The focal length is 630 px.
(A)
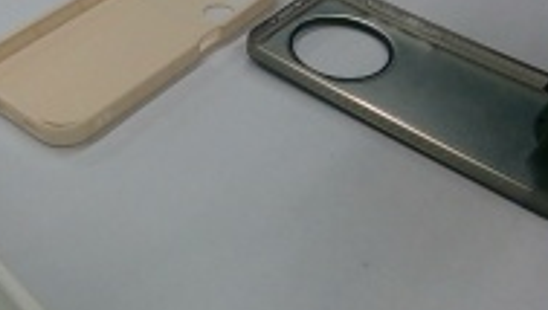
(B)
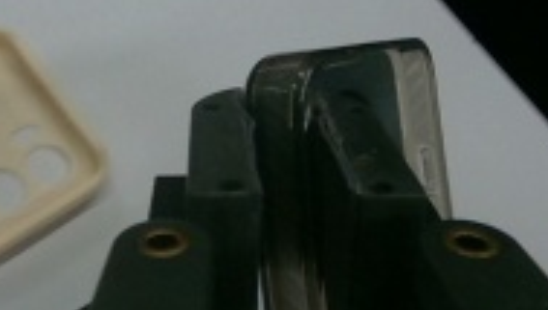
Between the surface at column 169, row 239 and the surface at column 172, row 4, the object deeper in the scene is the surface at column 172, row 4.
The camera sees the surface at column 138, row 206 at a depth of 25 centimeters.
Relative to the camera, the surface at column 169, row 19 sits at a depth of 31 centimeters.
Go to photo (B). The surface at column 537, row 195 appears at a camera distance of 41 centimeters.
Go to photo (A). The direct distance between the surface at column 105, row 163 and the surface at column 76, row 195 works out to 2 centimeters.
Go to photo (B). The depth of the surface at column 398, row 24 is 42 centimeters.
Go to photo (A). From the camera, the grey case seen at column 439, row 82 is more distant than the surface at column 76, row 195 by 7 centimeters.
